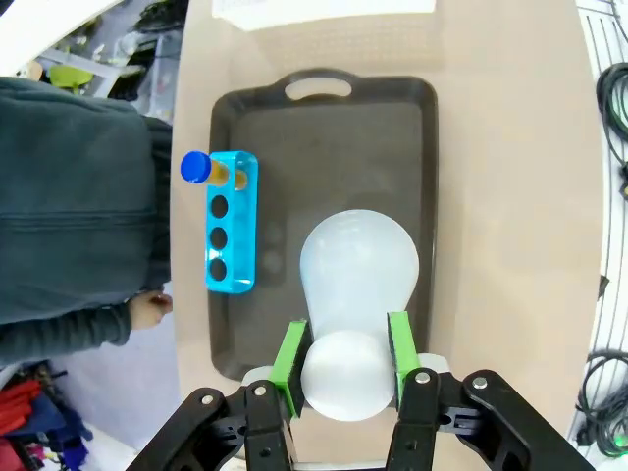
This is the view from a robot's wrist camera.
| the point at (x=254, y=328)/the point at (x=438, y=16) closer to camera | the point at (x=438, y=16) |
| distance between the blue rack at (x=239, y=236) and the point at (x=498, y=125) | 34.0 cm |
| more remote of the point at (x=247, y=405) and the point at (x=498, y=125) | the point at (x=498, y=125) |
